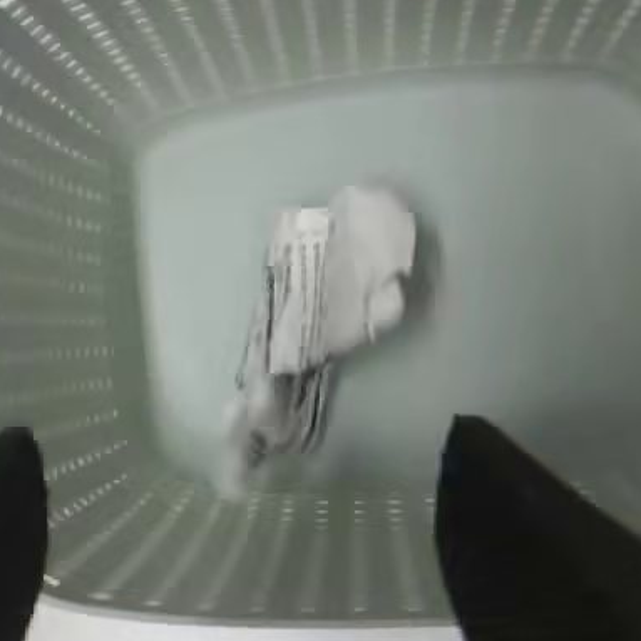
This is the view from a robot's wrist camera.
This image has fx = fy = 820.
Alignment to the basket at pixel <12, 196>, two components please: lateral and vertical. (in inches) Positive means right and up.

[-2.2, 0.6]

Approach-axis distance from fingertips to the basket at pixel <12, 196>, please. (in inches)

4.1

